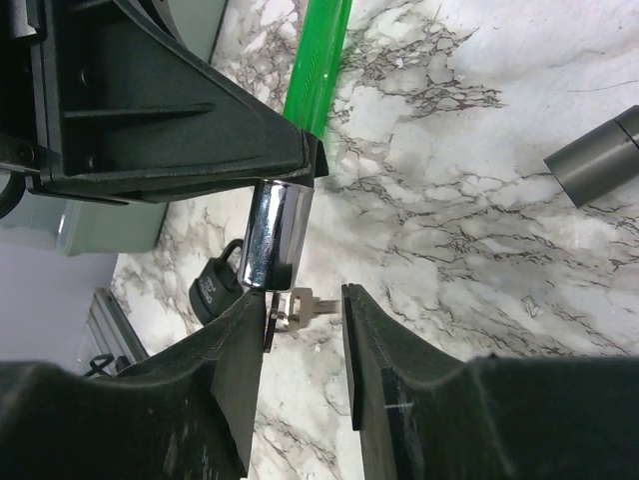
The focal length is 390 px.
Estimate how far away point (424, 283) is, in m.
0.249
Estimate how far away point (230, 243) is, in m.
0.392
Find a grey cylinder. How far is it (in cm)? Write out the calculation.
Pixel: (599, 155)
Edges: (590, 132), (621, 184)
Size in the image = sqrt((621 - 590)^2 + (184 - 132)^2) = 61 px
Physical size: about 2.6 cm
Depth = focal length * physical size / size in the image = 390 * 2.6 / 61 = 16.6 cm
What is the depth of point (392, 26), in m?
0.296
